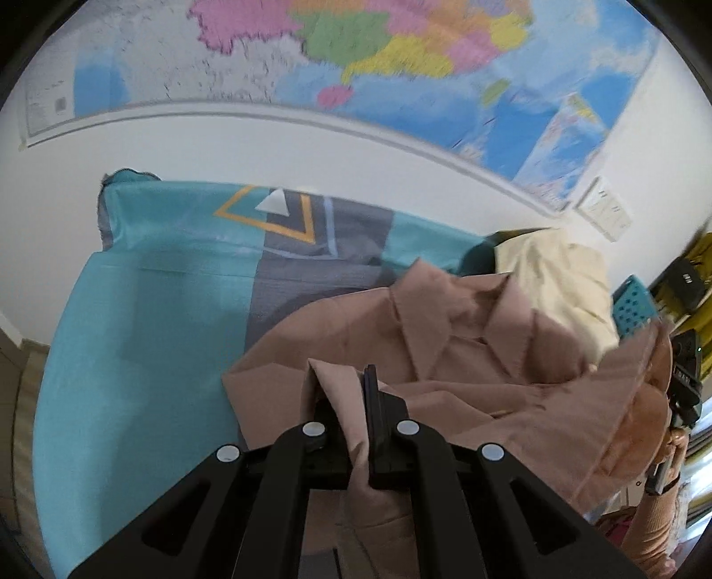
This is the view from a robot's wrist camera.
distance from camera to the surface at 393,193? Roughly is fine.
The surface at 393,193 lies at roughly 346 millimetres from the camera.
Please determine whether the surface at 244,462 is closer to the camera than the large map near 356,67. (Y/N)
Y.
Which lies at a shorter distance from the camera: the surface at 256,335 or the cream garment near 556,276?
For the surface at 256,335 versus the cream garment near 556,276, closer to the camera is the surface at 256,335.
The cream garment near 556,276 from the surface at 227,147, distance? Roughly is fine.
distance from the cream garment near 556,276 to the surface at 227,147 is roughly 501 millimetres
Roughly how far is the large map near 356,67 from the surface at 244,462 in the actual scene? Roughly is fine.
distance from the large map near 356,67 to the surface at 244,462 is roughly 327 millimetres
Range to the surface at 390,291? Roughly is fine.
From where the picture was taken, the surface at 390,291 is about 282 millimetres away.
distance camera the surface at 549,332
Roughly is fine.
The surface at 549,332 has a depth from the camera of 289 millimetres.
